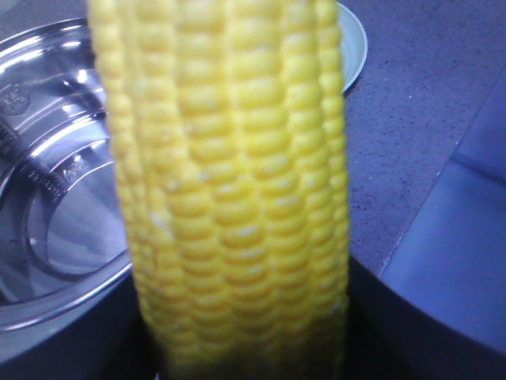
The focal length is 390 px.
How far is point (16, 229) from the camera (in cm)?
31.4
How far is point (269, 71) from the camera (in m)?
0.067
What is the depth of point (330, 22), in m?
0.071
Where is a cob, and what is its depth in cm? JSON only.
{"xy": [225, 119], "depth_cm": 6.7}
